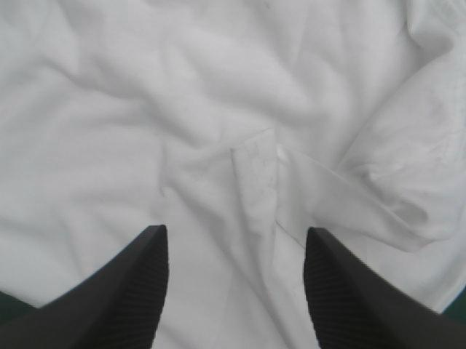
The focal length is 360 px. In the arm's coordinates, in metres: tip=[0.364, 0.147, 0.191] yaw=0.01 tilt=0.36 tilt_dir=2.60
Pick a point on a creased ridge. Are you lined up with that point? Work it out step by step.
Creased ridge: pixel (255, 167)
Spot straight below the gripper: (284, 185)
Error right in the image ≈ -0.018 m
Error up in the image ≈ 0.010 m
Image right, in the arm's axes = (cos(yaw), sin(yaw)) = (cos(0.01), sin(0.01)) = (1.000, 0.010)
Image up, in the arm's axes = (-sin(yaw), cos(yaw)) = (-0.010, 1.000)
Move = error right × image right + error up × image up = -0.018 × (1.000, 0.010) + 0.010 × (-0.010, 1.000) = (-0.018, 0.010) m
Target = tip + move = (0.364, 0.147) + (-0.018, 0.010) = (0.346, 0.157) m
Distance to move = √((-0.018)² + 0.010²) = 0.021 m
Lined up (within 0.02 m)? 0.021 ≥ 0.02, so no
